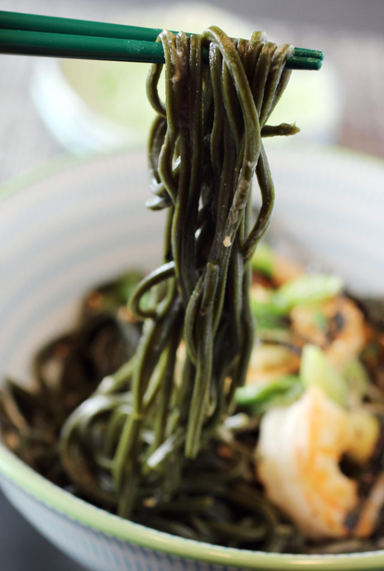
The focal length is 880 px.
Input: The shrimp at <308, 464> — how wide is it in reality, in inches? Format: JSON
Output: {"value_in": 1.1}
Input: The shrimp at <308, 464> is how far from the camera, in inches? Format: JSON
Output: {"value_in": 10.2}
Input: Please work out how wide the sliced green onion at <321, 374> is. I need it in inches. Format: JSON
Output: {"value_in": 0.4}
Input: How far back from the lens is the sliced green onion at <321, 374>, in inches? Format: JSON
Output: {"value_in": 11.0}
